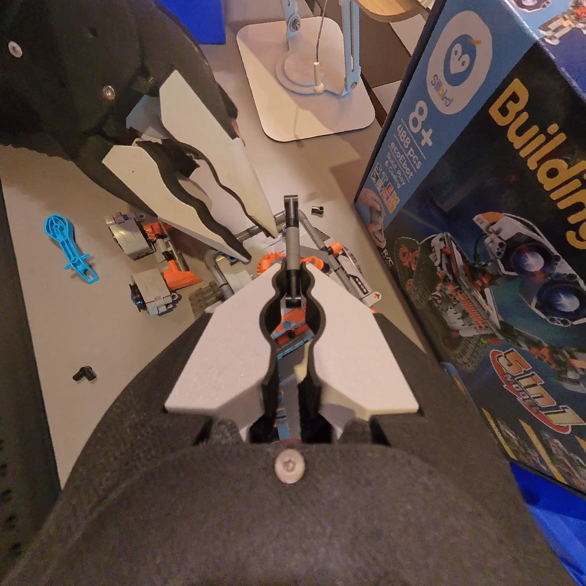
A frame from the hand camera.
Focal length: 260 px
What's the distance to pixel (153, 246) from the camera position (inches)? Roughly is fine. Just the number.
12
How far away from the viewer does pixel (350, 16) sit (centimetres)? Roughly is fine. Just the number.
27
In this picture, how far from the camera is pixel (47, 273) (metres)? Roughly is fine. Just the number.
0.29
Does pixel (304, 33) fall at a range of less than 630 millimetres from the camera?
Yep.
